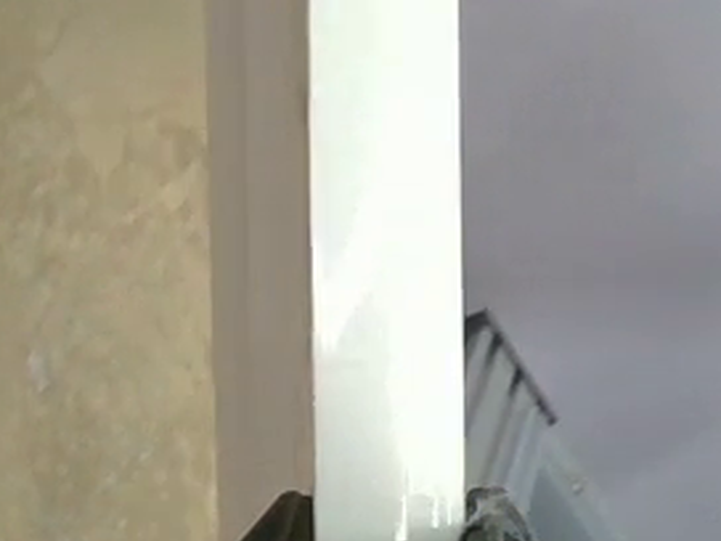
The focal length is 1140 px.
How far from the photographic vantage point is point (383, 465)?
0.12 meters

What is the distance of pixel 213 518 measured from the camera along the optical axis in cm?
50.9

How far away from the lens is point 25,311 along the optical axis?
46.1 centimetres

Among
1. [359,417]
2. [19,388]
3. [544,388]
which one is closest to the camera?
[359,417]

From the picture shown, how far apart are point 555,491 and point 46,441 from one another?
40.2cm

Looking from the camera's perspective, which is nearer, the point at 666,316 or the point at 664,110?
the point at 664,110

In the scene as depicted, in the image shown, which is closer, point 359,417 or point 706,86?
point 359,417

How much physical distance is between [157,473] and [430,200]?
15.52 inches

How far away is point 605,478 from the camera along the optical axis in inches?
31.16

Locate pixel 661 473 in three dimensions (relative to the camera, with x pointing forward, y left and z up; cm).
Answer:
(76.8, -20.8, -14.0)

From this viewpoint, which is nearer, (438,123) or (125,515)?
(438,123)

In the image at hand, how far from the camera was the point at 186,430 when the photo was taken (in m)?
0.51

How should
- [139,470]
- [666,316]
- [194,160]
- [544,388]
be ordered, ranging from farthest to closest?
[544,388] > [666,316] > [194,160] > [139,470]

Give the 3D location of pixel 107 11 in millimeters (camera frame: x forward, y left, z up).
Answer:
(548, 116, 120)

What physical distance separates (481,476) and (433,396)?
584mm

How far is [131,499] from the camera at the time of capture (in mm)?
475

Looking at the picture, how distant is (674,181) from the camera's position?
0.62 metres

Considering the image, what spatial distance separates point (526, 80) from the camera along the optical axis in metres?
0.61

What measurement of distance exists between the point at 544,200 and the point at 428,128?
0.55 meters

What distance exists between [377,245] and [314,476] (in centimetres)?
2.4

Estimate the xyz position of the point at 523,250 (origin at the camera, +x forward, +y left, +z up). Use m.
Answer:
(0.683, -0.099, 0.011)

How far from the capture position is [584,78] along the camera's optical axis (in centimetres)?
59.7

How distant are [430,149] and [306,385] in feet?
0.09
